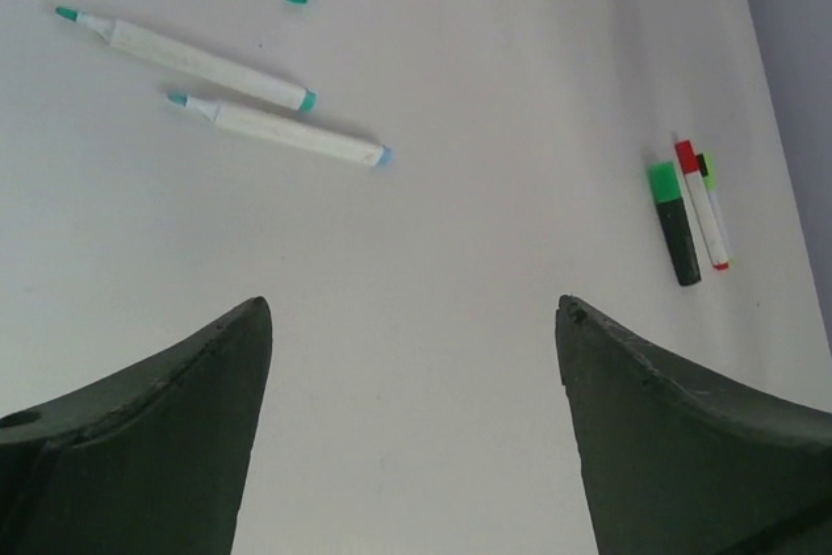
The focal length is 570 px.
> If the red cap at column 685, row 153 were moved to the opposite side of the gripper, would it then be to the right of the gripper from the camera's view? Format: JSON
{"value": "no"}
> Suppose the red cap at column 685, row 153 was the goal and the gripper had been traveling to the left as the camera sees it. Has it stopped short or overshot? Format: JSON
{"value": "overshot"}
